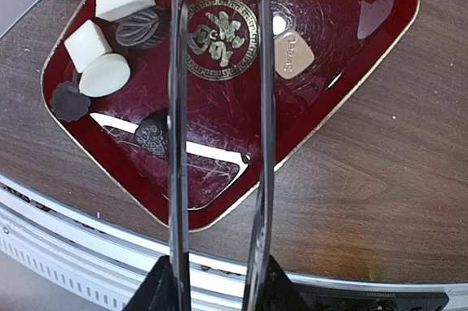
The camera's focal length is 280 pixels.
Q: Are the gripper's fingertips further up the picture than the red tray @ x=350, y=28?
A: No.
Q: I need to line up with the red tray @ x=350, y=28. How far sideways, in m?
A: Right by 0.085 m.
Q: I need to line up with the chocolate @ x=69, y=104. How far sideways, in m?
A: Left by 0.101 m.
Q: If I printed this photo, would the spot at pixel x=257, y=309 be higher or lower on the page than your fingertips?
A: Lower.
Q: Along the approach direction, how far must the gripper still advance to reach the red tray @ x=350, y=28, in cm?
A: 10.1 cm.
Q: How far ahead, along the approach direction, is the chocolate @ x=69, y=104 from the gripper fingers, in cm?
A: 10.2 cm.
